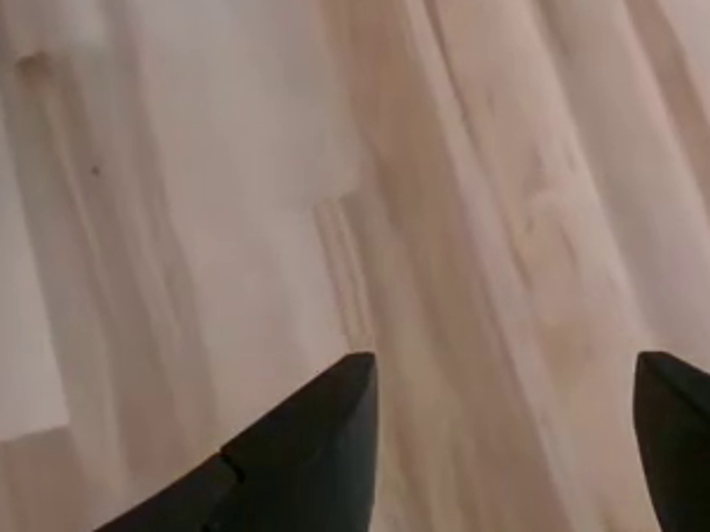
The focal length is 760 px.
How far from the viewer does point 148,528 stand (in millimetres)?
63

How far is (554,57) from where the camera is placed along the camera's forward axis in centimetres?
32.1

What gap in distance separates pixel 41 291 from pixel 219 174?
7.8cm

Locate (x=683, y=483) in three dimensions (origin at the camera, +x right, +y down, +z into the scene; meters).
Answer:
(0.039, 0.026, 0.086)

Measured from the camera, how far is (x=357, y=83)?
316mm

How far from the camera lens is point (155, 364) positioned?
291 mm

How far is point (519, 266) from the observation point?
0.303 metres

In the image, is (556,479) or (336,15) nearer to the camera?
(556,479)

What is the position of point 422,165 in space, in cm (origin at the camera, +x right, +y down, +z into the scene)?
(2.9, -4.2, 31.0)

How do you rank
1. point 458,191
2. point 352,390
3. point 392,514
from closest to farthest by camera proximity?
point 352,390
point 392,514
point 458,191

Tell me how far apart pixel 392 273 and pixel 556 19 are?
136 mm

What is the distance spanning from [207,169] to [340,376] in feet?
0.729

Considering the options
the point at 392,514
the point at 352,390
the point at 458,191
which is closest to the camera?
the point at 352,390

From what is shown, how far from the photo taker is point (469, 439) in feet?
0.948

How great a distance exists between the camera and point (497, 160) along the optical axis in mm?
311

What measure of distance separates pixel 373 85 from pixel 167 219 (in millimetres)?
99

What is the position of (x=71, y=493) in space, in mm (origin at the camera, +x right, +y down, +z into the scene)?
(-99, 80, 282)

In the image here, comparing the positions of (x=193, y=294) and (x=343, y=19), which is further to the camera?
(x=343, y=19)

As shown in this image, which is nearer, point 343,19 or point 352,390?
point 352,390

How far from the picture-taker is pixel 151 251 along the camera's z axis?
0.983ft

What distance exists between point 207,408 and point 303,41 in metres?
0.153

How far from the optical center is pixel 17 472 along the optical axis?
0.283 metres

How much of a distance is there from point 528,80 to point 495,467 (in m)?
0.162
